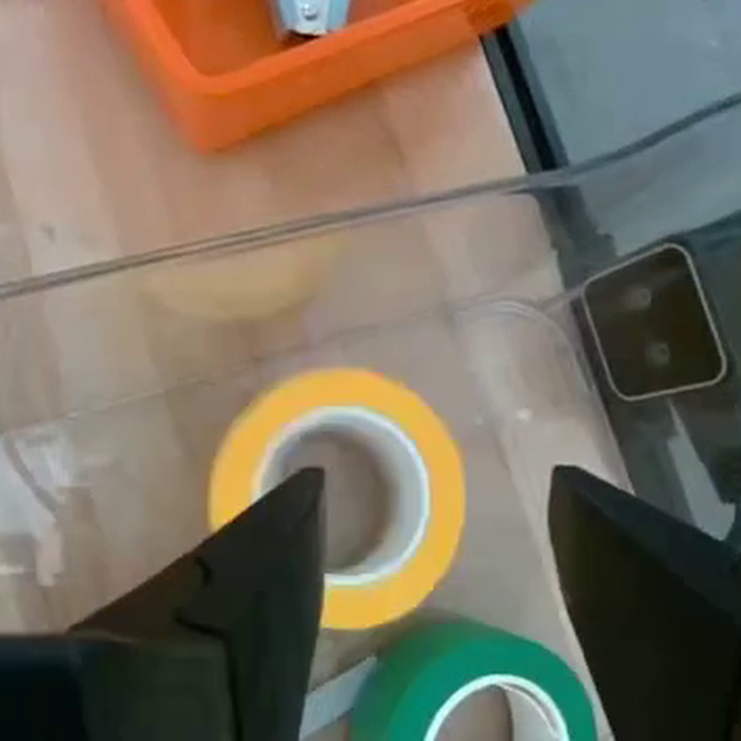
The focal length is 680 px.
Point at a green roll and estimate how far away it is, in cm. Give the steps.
Location: (457, 658)
Edges: (369, 680), (576, 680)
Apparent span = 576 - 369 = 207 px
True span ≈ 5.4 cm
Depth = focal length * true span / apparent span = 680 * 5.4 / 207 = 17.7 cm
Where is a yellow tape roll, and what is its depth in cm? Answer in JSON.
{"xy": [346, 402], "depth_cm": 18.2}
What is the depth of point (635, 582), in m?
0.08
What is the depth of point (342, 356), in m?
0.20
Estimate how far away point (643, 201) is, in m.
0.22
